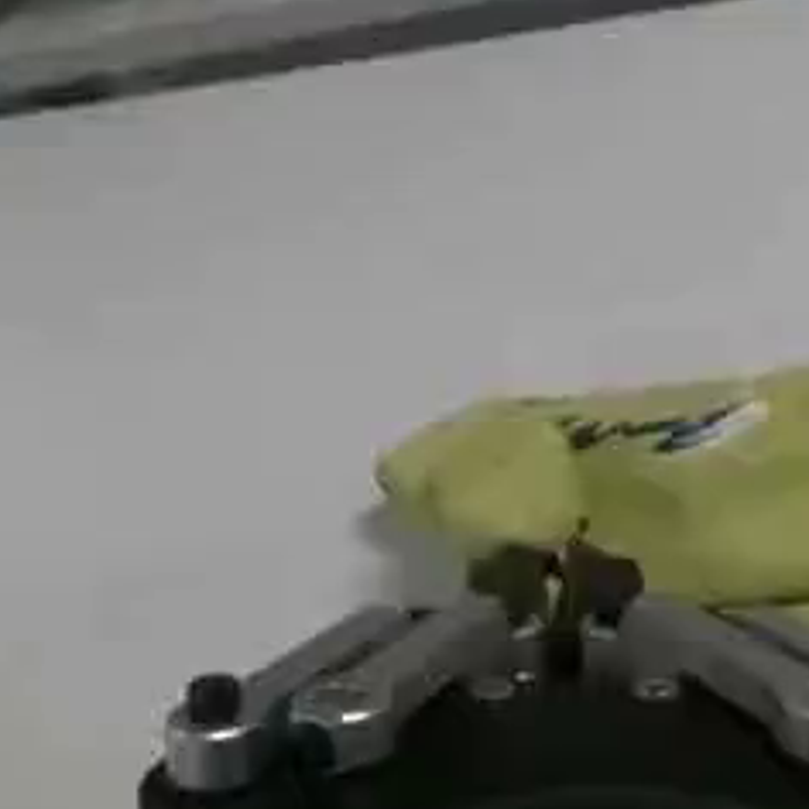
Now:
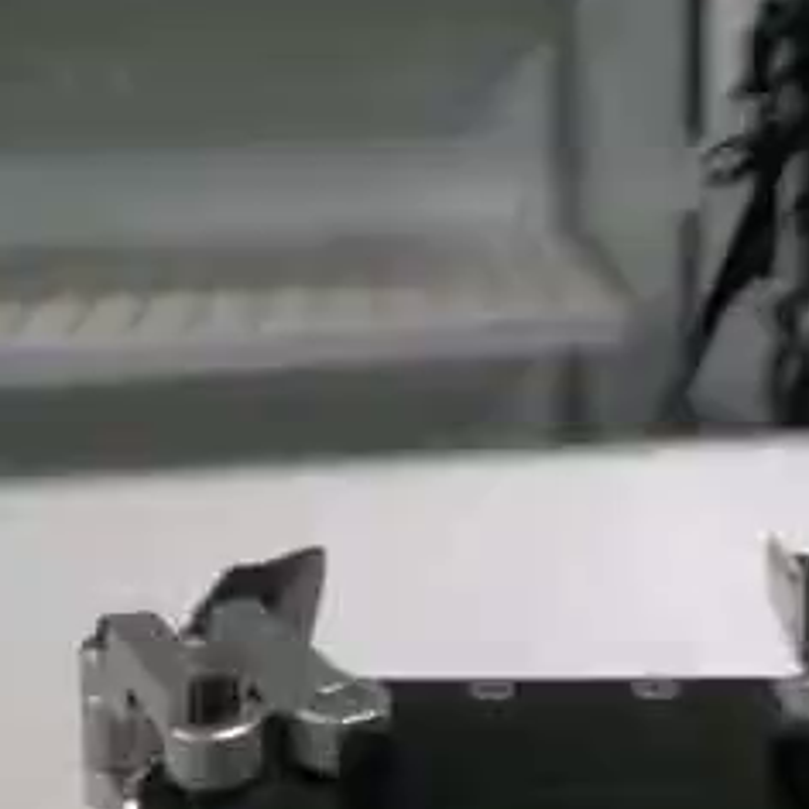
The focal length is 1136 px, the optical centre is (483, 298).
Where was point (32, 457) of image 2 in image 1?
hidden
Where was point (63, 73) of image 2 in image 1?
out of view
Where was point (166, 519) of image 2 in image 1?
[478, 68]
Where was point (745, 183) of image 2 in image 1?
out of view
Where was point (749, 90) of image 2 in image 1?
out of view
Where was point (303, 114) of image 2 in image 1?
out of view
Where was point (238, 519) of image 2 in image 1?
[552, 59]
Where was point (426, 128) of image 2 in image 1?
out of view
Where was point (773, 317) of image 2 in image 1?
out of view
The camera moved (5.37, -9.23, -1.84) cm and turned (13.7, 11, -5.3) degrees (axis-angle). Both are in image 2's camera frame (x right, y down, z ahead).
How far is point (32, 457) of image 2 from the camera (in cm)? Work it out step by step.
Same point in image 1: hidden, so can't triangulate
Estimated depth ≈ 136.6 cm
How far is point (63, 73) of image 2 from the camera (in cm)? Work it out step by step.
Same point in image 1: out of view, so can't triangulate
Estimated depth ≈ 130.5 cm
